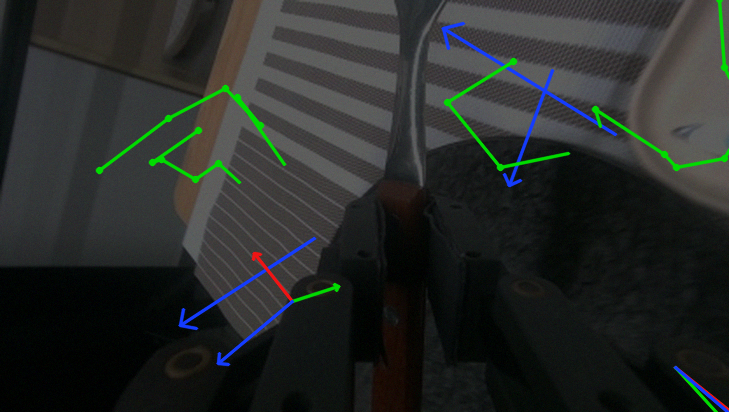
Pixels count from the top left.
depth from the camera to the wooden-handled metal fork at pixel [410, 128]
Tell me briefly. About 9.5 cm from the camera.
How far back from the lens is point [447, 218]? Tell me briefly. Point [447, 218] sits about 9.2 cm away.
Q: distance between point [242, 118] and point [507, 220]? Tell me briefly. Just about 25.7 cm.
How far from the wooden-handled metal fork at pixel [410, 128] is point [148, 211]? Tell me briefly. I'd say 142.8 cm.
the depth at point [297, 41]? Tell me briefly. It's roughly 30.1 cm from the lens.
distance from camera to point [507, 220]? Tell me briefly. Estimated at 17.1 cm.
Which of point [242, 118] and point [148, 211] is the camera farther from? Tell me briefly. Point [148, 211], it's more distant.
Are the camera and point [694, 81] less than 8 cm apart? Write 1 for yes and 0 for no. 0
